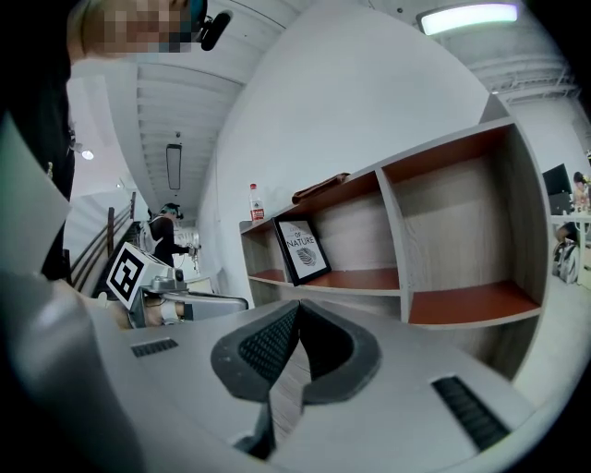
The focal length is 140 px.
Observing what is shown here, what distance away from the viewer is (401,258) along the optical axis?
0.621 ft

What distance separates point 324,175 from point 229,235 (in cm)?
110.2

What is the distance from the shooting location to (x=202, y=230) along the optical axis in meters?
2.752

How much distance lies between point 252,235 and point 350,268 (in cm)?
49.9

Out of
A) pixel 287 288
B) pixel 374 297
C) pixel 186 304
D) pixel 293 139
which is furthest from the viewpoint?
pixel 287 288

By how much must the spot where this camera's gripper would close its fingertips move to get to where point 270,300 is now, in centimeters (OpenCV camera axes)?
(-13.9, 30.6, 59.0)

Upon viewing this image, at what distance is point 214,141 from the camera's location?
184.3 centimetres

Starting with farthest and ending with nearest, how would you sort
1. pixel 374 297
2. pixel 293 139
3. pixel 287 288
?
pixel 287 288, pixel 293 139, pixel 374 297

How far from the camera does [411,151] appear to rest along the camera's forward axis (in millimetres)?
160

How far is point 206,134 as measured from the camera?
1.638 metres

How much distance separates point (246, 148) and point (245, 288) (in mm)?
1077

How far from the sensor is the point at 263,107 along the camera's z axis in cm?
70.5

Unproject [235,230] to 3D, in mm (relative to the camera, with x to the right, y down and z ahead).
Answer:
(-504, -26, 1089)

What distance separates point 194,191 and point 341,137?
4.055 meters

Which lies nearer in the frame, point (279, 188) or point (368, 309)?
point (368, 309)

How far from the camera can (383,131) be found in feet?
0.919

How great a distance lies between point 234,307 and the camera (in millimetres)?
150

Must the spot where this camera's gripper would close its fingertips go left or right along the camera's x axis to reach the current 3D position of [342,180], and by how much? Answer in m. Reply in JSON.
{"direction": "right", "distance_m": 0.094}

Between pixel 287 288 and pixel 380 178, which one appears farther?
pixel 287 288

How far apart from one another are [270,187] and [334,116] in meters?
0.427

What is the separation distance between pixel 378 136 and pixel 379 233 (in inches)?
10.17

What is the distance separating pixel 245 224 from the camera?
0.675m

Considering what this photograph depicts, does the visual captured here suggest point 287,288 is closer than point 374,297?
No

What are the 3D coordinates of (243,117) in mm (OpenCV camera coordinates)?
(-466, -999, 952)

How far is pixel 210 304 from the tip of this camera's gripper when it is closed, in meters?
0.103

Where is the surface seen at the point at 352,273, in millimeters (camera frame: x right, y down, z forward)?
(149, 109, 356)

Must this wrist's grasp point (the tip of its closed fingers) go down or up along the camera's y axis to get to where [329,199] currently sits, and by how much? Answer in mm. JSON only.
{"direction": "up", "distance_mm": 141}
